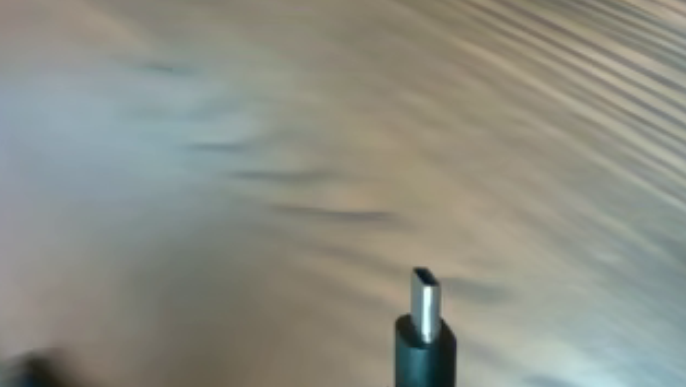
Pixel x=267, y=60 or pixel x=103, y=335, farther from camera? Answer: pixel x=103, y=335
please estimate depth for pixel x=545, y=12
(in centimetres) Answer: 19.2
Given 35 cm, is pixel x=595, y=333 nearer the camera than that? Yes or no? Answer: yes
Based on this photo, what's the distance between pixel x=545, y=12 and pixel x=309, y=44? (in centimetres) Answer: 9.5
From the camera's point of view, is pixel x=245, y=372 or pixel x=309, y=44 farther away? Answer: pixel x=245, y=372
Can you tell how far pixel x=280, y=370 is from the camera? (in centimetres) Answer: 28.9
Compute the norm of the vector from pixel x=267, y=60 to pixel x=103, y=335. (in centimetres) Answer: 18.9
